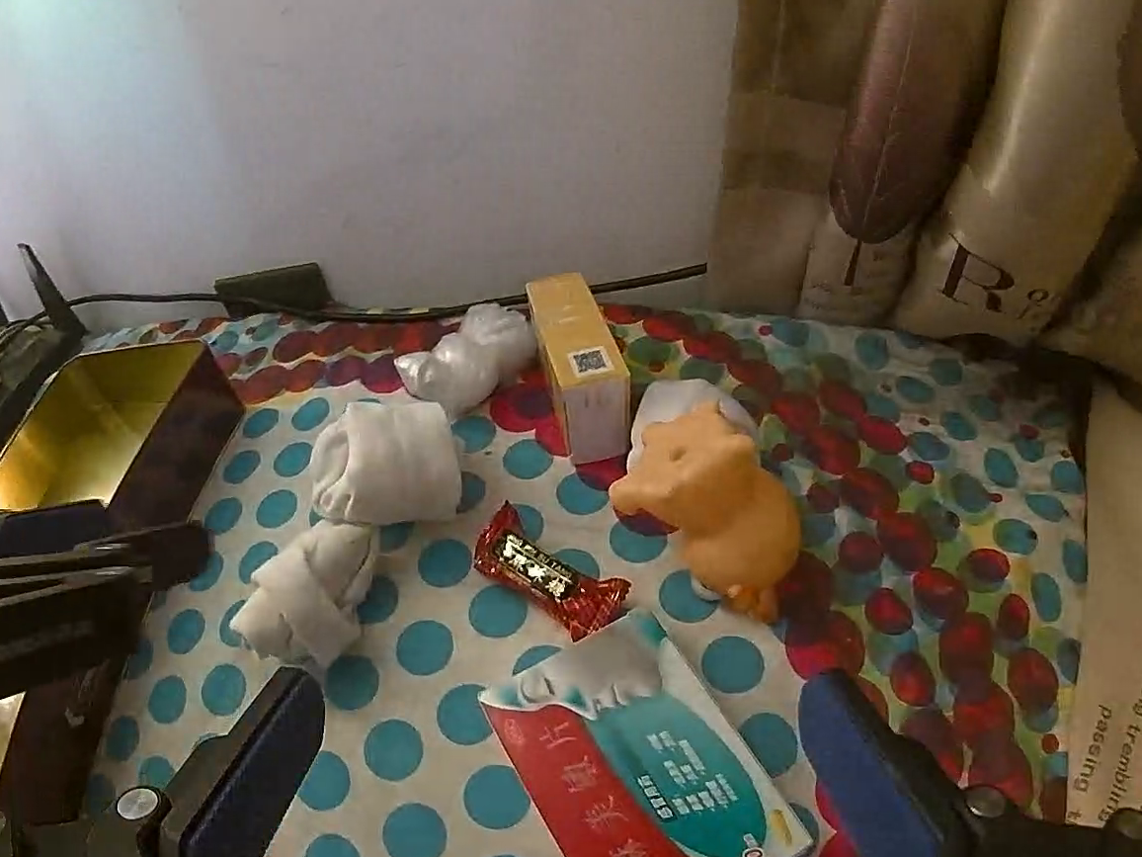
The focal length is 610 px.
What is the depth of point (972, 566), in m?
0.229
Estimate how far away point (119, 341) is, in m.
0.403
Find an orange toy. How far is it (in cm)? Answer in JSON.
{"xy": [702, 480], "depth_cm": 19.4}
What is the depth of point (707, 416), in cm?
21.0
